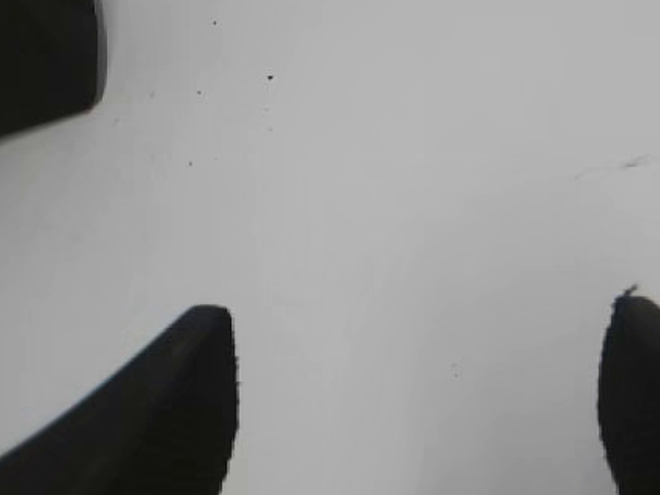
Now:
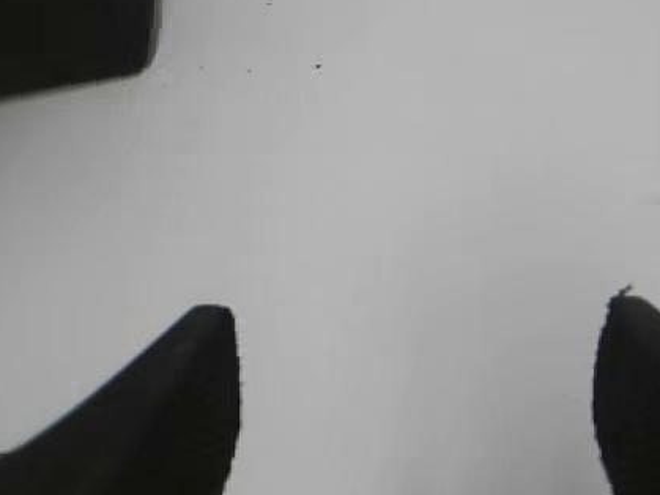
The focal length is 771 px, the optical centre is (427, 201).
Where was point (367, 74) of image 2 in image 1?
[323, 79]
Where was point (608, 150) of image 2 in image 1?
[577, 120]
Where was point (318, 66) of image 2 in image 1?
[271, 77]
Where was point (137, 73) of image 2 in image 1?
[86, 110]
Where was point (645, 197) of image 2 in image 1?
[619, 161]
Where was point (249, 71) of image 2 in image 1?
[203, 92]
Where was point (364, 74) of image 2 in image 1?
[320, 79]
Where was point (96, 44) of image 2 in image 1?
[42, 85]
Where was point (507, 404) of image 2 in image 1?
[507, 389]
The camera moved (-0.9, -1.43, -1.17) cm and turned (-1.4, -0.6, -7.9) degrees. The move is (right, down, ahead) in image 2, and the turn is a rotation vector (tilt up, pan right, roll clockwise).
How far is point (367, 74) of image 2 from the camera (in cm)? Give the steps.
Same point in image 1: (323, 79)
Lens distortion: small
Without the rotation = (323, 79) rotated by (1.4, 0.6, 7.9) degrees = (350, 47)
Parallax in y = 47 − 74 = -27 px
Pixels from centre = 47 − 201 = -154 px
Depth = (focal length × move down − pixels from centre × move ahead) / parallax = (771 × (-1.43) − (-154) × (-1.17)) / (-27) = (-1102.53 − 180.18) / (-27) = -1282.71 / (-27) = 47.5 cm
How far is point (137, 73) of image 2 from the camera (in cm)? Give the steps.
Same point in image 1: (86, 110)
Lens distortion: small
Without the rotation = (86, 110) rotated by (1.4, 0.6, 7.9) degrees = (111, 46)
Parallax in y = 46 − 73 = -27 px
Pixels from centre = 46 − 201 = -155 px
Depth = (focal length × move down − pixels from centre × move ahead) / parallax = (771 × (-1.43) − (-155) × (-1.17)) / (-27) = (-1102.53 − 181.35) / (-27) = -1283.88 / (-27) = 47.6 cm
